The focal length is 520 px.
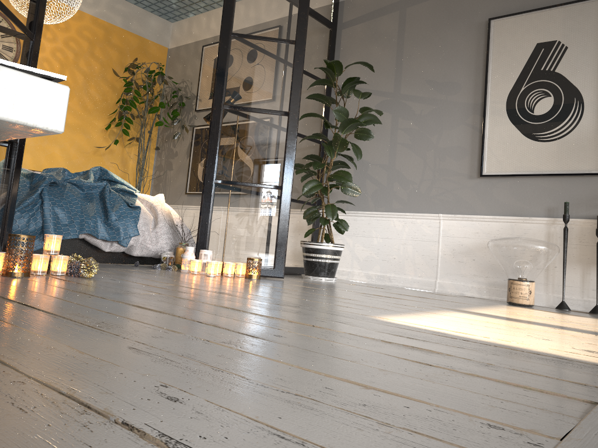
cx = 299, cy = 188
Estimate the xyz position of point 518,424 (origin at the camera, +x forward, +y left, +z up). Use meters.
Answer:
(0.83, -0.35, -0.38)

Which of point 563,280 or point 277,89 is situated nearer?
point 563,280

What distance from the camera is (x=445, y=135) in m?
4.10

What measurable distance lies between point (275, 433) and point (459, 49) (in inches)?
156

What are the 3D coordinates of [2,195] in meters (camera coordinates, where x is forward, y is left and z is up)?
(2.56, 1.47, -0.03)

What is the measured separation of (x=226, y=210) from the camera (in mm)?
3713

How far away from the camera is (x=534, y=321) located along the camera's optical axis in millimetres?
2423

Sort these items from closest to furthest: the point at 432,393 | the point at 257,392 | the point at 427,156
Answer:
the point at 257,392 → the point at 432,393 → the point at 427,156

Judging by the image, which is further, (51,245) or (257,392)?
(51,245)

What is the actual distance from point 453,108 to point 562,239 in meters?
1.28

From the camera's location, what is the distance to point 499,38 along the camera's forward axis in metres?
3.91

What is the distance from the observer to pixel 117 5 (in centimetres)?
610

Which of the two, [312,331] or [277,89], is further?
[277,89]

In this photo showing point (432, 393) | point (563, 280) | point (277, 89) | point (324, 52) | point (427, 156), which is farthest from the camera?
point (324, 52)

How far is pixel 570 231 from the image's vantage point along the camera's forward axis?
344 centimetres

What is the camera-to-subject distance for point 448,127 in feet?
13.4

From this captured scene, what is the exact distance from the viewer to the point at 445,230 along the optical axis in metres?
3.98

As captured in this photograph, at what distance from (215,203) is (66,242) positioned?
3.33 feet

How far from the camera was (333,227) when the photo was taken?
4649 millimetres

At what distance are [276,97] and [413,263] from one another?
169 centimetres

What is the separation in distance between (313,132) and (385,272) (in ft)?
4.61

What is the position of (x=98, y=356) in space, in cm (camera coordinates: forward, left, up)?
(102, 40, -33)

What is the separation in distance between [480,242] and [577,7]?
1.78 metres
